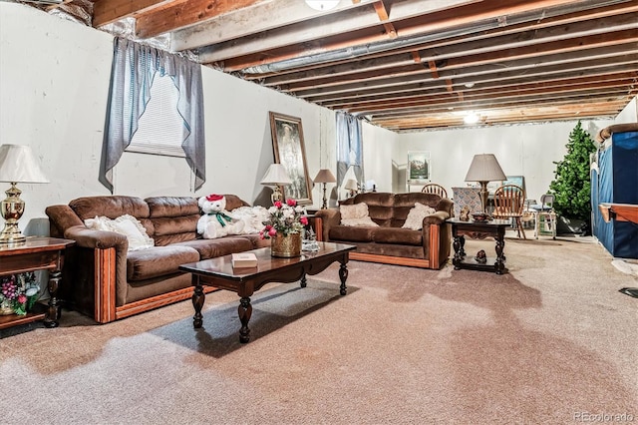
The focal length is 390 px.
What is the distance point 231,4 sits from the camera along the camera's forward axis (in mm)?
3479

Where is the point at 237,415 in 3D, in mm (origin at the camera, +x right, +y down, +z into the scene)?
(-354, 885, 1685)

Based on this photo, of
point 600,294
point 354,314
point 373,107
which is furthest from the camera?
point 373,107

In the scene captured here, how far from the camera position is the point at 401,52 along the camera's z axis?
4738 mm

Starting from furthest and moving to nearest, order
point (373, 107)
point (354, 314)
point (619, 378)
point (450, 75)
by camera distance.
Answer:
point (373, 107)
point (450, 75)
point (354, 314)
point (619, 378)

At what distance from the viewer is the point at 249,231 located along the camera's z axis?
4512mm

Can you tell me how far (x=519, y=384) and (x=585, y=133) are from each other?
8.24 m

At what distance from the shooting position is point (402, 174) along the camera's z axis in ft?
35.8

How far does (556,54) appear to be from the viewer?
15.7 feet

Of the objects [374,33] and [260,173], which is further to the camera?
[260,173]

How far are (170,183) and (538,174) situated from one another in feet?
27.9

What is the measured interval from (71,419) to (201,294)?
3.93 ft

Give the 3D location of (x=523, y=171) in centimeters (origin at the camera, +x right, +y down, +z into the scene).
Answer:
(500, -101, 942)

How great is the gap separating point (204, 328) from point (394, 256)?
2.86 meters

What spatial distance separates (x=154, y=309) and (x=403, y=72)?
170 inches

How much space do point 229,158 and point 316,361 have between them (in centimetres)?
369

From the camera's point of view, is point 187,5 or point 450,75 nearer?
point 187,5

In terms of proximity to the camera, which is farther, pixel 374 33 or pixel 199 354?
pixel 374 33

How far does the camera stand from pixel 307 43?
4656 millimetres

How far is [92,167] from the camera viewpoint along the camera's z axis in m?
3.77

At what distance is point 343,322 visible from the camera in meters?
2.88

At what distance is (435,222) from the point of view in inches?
182

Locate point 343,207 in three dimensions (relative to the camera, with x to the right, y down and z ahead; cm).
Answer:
(37, -8, 579)
